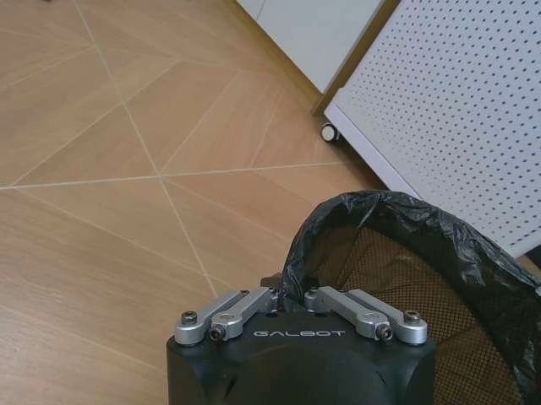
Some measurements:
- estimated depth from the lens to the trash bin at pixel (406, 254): 26.5 centimeters
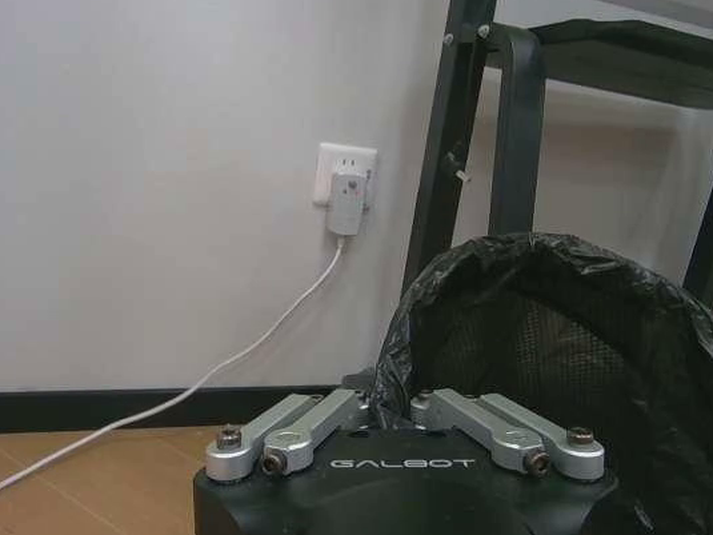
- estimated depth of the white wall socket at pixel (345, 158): 72.9 centimeters
